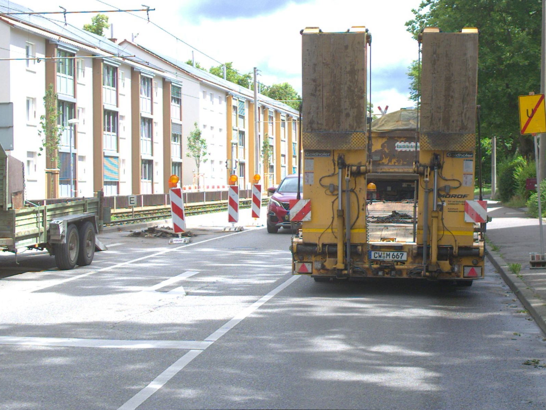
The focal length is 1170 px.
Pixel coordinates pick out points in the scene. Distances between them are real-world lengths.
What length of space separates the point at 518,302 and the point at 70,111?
47186 millimetres

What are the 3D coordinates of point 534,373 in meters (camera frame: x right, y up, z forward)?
(2.15, -1.37, 9.62)

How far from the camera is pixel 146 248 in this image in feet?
81.7

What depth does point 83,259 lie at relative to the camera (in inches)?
763

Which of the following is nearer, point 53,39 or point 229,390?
point 229,390

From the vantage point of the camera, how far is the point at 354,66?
14687 millimetres

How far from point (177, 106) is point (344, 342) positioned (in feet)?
226

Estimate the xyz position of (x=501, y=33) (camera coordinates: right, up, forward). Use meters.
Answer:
(10.31, 7.68, 52.80)

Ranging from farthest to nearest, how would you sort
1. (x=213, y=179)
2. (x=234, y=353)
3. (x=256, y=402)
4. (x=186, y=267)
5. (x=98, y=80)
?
(x=213, y=179), (x=98, y=80), (x=186, y=267), (x=234, y=353), (x=256, y=402)

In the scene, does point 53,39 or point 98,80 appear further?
point 98,80

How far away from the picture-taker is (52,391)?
8.64 metres

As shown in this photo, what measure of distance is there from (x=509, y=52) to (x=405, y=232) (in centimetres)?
3898

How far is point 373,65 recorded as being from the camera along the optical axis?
48.3 feet

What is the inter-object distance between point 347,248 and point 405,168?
1123 cm

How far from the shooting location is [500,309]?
1429 centimetres

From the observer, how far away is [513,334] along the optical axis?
39.4 ft

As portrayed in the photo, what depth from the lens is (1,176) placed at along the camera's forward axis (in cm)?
1712

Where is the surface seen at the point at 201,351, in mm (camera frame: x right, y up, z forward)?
(-644, -1309, 10514)

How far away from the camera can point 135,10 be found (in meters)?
42.0

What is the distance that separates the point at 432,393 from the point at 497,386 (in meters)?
0.64

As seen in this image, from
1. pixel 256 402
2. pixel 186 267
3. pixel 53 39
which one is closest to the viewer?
pixel 256 402

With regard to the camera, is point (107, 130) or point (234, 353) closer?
point (234, 353)

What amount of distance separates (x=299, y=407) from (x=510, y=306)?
704cm
